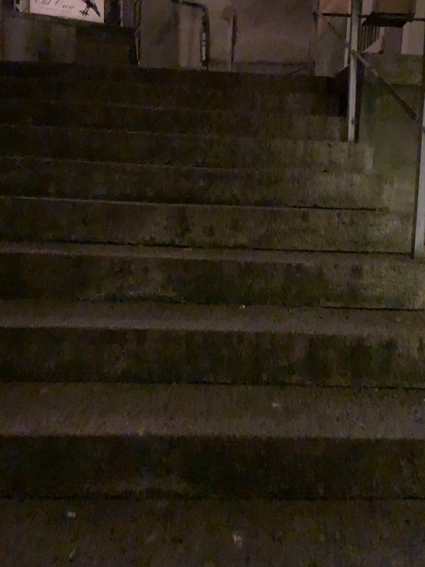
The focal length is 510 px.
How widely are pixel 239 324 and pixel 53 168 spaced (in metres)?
1.32

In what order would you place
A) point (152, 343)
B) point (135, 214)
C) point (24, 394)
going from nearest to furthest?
point (24, 394) → point (152, 343) → point (135, 214)

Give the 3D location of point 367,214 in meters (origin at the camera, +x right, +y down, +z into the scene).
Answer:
(0.66, -0.30, 2.18)

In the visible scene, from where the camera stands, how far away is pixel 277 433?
1.21m

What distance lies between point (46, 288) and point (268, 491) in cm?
98

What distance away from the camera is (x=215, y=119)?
2.94 metres

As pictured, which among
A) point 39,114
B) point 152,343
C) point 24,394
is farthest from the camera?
point 39,114

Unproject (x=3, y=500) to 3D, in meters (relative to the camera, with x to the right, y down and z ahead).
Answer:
(-0.48, 0.50, 1.17)

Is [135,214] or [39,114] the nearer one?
[135,214]

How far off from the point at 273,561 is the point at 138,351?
0.66 meters

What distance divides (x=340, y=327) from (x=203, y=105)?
78.4 inches

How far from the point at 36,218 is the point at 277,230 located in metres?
0.96

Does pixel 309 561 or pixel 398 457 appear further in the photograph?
pixel 398 457

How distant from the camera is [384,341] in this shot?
154cm

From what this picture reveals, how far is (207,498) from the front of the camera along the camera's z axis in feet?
3.94

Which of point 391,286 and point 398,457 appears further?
point 391,286

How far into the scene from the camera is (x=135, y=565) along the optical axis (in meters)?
0.99

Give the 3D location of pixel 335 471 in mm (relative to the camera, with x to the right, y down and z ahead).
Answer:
(291, 445, 1212)

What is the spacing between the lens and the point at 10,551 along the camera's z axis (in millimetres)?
1012

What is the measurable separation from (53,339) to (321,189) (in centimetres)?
145

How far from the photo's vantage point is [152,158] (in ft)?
8.19

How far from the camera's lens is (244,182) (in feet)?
7.71

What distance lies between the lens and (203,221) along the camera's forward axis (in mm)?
2087
